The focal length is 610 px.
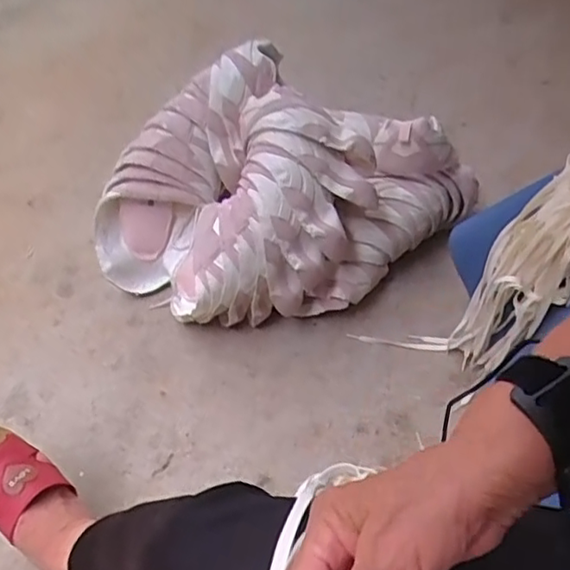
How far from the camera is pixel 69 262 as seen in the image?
104.2cm

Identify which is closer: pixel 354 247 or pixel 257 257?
pixel 257 257

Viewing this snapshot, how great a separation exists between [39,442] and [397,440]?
48.9 centimetres

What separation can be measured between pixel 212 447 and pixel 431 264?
0.479 meters

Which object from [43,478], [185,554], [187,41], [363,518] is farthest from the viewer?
[187,41]

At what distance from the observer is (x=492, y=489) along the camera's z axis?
0.264m

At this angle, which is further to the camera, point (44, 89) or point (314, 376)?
point (44, 89)

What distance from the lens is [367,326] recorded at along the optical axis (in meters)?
0.927

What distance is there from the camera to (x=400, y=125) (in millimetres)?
928

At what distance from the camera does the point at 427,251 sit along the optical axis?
106.7 centimetres

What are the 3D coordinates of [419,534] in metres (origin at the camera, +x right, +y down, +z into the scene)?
(0.057, 0.105, 0.257)

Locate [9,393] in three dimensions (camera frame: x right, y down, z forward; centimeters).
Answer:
(-40.4, 15.9, 89.0)

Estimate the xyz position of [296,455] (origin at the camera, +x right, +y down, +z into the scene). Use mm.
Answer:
(15, 225, 801)

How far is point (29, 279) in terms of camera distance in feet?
3.382

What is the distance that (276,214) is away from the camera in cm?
81.2

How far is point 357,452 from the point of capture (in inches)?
30.95

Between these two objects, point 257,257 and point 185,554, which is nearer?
point 185,554

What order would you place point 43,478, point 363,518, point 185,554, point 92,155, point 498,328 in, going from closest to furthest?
point 363,518
point 185,554
point 43,478
point 498,328
point 92,155

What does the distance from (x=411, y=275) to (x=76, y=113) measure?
2.913 feet

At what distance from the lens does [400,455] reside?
788mm

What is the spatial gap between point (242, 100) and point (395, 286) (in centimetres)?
37.8

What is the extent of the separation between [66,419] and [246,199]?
40.2 cm

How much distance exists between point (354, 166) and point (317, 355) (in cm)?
28.2
